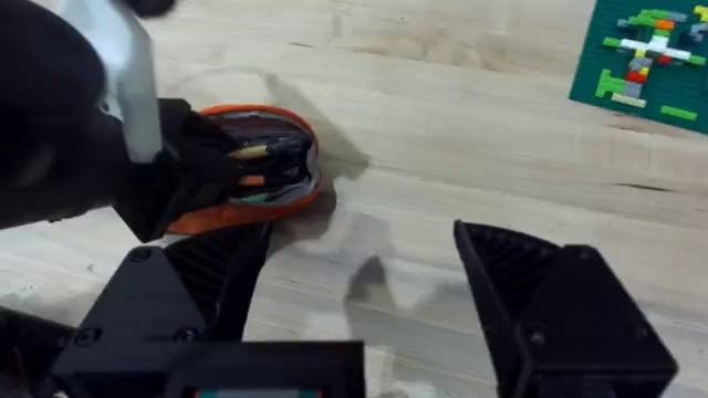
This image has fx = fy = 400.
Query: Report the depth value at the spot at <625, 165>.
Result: Its depth is about 414 mm.
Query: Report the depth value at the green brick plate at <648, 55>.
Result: Its depth is about 419 mm.
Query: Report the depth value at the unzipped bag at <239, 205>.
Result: Its depth is about 387 mm.
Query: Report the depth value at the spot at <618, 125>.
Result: Its depth is about 423 mm.
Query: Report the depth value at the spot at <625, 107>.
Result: Its depth is about 423 mm.
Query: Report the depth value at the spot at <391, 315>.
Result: Its depth is about 413 mm.
